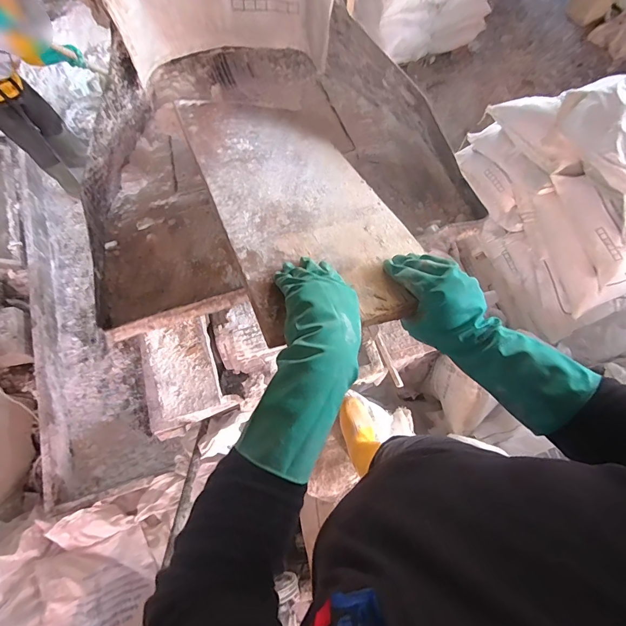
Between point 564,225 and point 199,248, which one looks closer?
point 199,248

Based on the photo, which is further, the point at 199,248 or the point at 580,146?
the point at 580,146

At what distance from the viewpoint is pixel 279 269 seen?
19.29 inches

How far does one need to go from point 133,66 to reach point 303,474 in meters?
0.846

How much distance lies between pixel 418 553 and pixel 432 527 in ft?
0.102

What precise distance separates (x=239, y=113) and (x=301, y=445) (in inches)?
28.52

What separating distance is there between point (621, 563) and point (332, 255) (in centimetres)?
41.8

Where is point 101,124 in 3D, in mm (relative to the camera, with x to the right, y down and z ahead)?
(-405, -361, 711)

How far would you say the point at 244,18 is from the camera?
807 mm

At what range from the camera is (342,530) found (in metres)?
0.370

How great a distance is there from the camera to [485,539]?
261mm

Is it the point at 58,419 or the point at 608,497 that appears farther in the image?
the point at 58,419

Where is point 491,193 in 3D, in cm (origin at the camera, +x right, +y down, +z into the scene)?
(93.6, -62.7, 194.2)

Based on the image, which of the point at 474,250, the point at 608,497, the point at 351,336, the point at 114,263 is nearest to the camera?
the point at 608,497

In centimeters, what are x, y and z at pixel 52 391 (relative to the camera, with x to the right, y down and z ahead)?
(-157.9, 47.7, 224.9)

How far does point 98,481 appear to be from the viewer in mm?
2209

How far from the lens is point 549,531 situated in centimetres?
23.6

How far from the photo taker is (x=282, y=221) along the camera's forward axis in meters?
0.562

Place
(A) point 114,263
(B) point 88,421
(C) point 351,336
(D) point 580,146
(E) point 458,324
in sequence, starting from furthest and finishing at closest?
(B) point 88,421 > (D) point 580,146 > (A) point 114,263 > (E) point 458,324 > (C) point 351,336

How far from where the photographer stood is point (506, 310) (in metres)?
2.067

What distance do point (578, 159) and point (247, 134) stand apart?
150.9 centimetres

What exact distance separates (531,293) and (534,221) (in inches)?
13.88

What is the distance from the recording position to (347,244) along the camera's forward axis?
55.3cm
